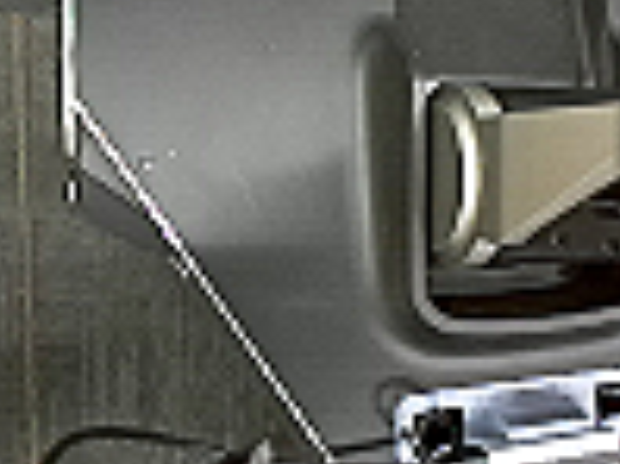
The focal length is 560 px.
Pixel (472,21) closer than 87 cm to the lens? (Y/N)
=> Y
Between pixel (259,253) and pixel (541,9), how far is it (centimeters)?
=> The distance separating pixel (541,9) and pixel (259,253) is roughly 32.6 cm.
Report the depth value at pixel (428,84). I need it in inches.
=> Pixel (428,84) sits 14.7 in from the camera.
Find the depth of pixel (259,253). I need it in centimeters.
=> The distance between the lens and pixel (259,253) is 38.6 cm.
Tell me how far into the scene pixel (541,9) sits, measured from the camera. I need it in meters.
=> Pixel (541,9) appears at a camera distance of 0.477 m.
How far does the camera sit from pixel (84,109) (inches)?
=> The camera sees pixel (84,109) at a depth of 14.4 in.
